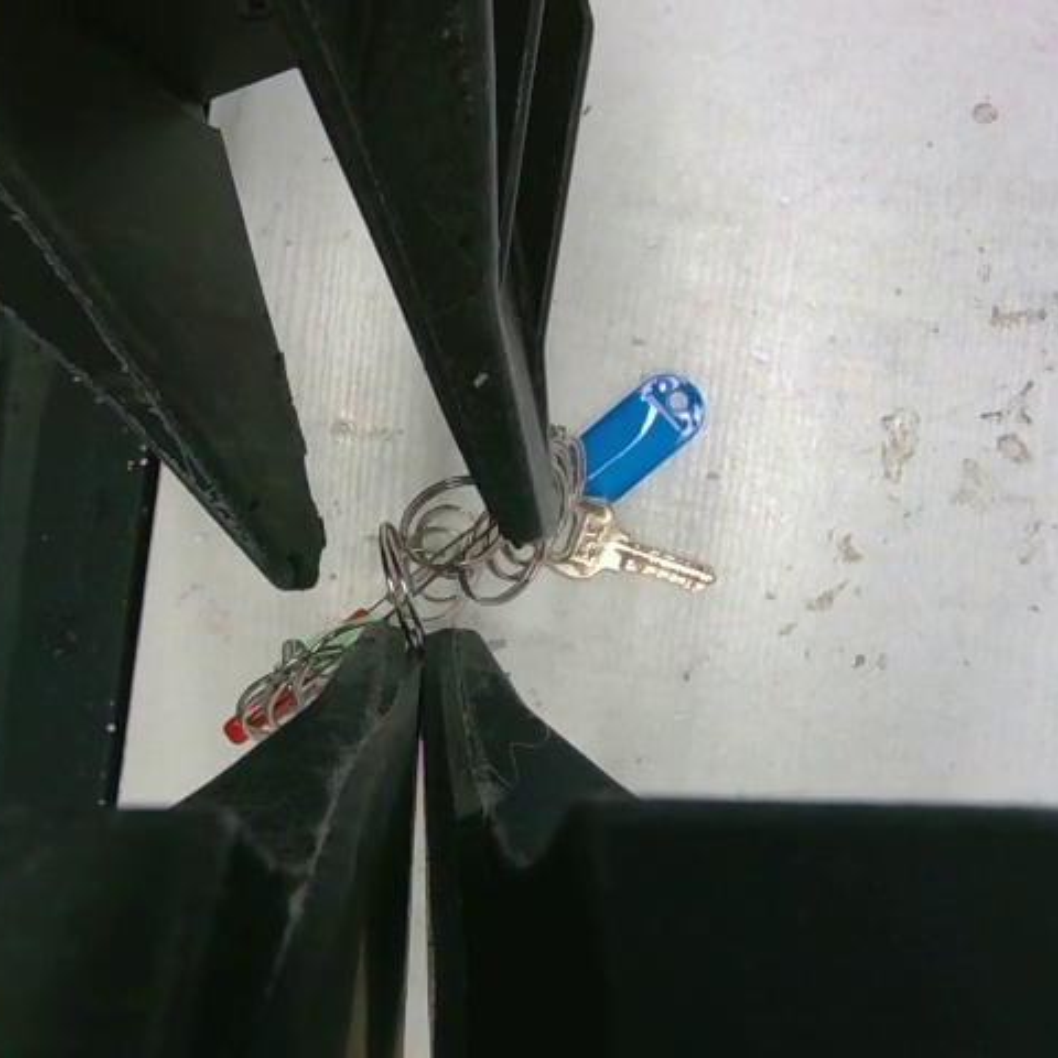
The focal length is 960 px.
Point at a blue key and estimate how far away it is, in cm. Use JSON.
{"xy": [642, 430], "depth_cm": 28.9}
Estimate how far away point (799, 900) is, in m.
0.032
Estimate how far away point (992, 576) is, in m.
0.278
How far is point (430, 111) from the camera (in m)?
0.093
